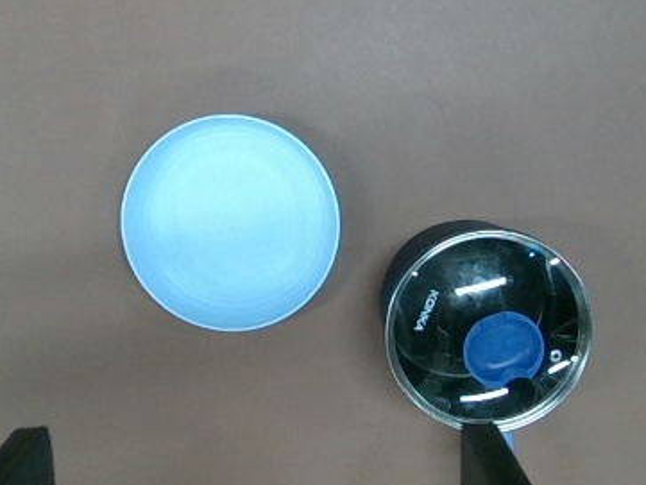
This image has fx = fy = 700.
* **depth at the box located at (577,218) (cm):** not in this picture
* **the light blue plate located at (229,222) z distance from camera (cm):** 65
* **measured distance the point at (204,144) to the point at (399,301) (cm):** 23
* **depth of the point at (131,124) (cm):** 64
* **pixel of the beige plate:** no beige plate visible
